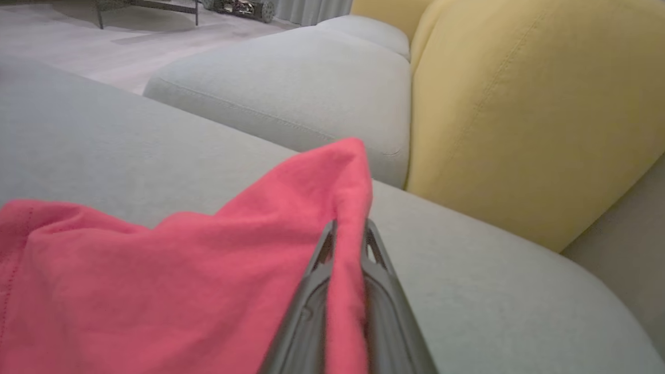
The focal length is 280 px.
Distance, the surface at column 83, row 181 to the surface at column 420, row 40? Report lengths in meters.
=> 1.655 m
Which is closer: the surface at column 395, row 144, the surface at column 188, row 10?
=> The surface at column 395, row 144
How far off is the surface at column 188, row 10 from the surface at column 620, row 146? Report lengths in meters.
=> 2.664 m
